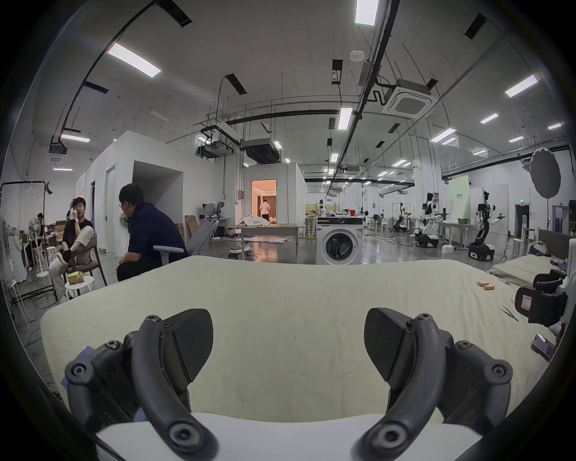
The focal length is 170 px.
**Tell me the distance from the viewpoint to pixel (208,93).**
4284 mm.

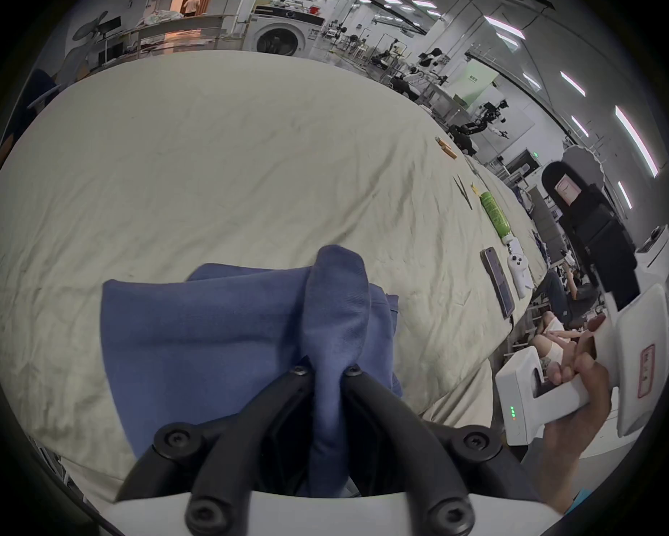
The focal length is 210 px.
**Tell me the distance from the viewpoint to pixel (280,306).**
126 mm.

